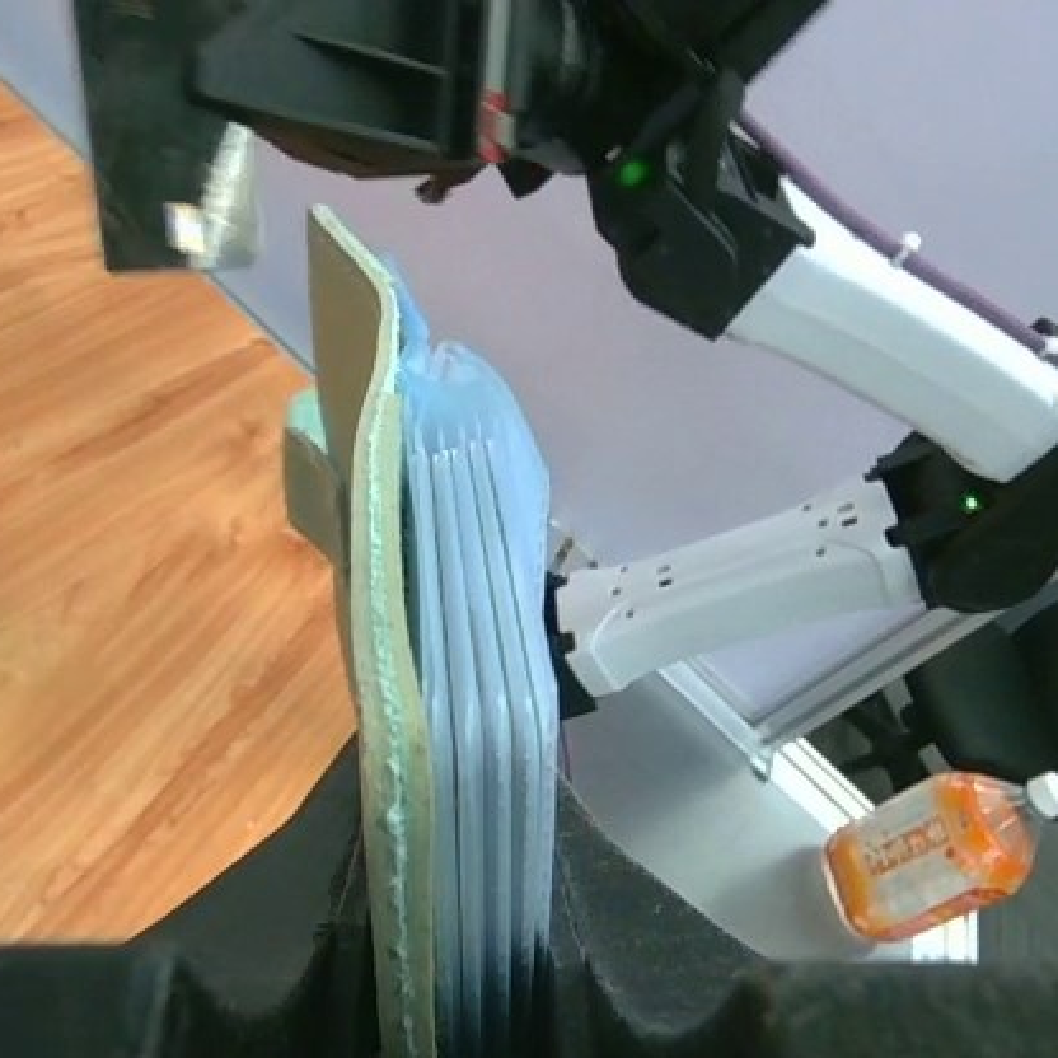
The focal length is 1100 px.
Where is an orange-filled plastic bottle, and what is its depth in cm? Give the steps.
Location: (932, 858)
Edges: (927, 781), (978, 906)
Span in pixels = √((978 - 927)² + (906 - 781)²) = 135 px
Real span ≈ 10.2 cm
Depth = focal length × real span / span in pixels = 1100 × 10.2 / 135 = 83.1 cm
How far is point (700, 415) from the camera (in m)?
0.886
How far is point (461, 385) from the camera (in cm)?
10.4
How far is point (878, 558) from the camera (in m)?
0.557
